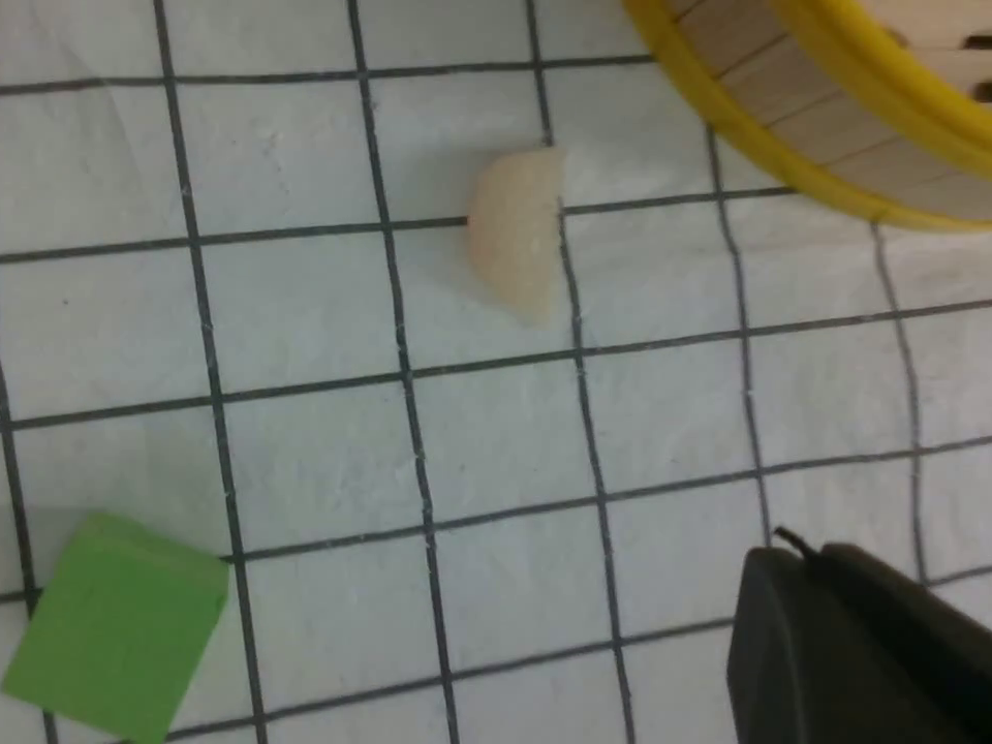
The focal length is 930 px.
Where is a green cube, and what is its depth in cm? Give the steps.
Pixel: (132, 600)
Edges: (43, 595), (196, 663)
Size in pixels = √((196 - 43)² + (663 - 595)²) = 167 px
Physical size ≈ 3.5 cm
Distance = focal length × physical size / size in pixels = 930 × 3.5 / 167 = 19.5 cm
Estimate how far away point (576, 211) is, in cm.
25.9
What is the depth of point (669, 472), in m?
0.262
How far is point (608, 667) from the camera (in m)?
0.257
